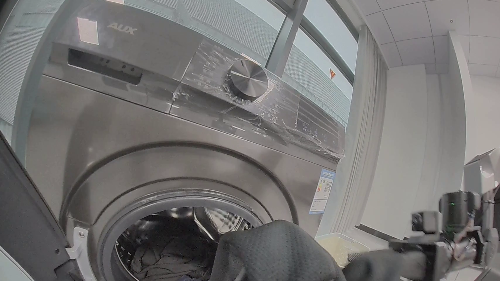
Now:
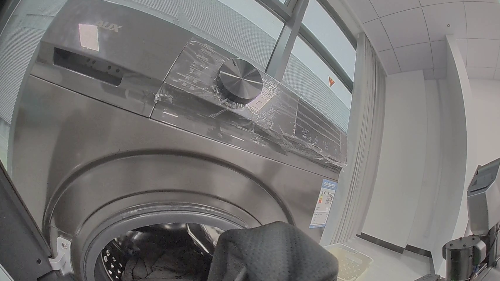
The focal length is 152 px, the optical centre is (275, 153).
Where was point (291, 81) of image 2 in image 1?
[292, 73]
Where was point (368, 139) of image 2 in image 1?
[368, 131]
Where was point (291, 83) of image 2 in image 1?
[292, 74]
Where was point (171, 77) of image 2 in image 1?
[187, 77]
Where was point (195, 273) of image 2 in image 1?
[202, 258]
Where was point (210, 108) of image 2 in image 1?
[222, 105]
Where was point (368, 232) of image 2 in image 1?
[366, 224]
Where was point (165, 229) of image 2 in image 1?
[172, 218]
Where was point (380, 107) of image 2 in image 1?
[381, 100]
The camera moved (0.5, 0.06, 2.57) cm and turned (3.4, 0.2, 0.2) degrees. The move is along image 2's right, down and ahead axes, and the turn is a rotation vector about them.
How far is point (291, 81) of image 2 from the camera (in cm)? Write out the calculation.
Same point in image 1: (292, 73)
Lens distortion: too large to triangulate
Estimated depth: about 115.6 cm
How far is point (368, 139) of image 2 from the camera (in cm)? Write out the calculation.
Same point in image 1: (368, 131)
Lens distortion: too large to triangulate
Estimated depth: about 171.3 cm
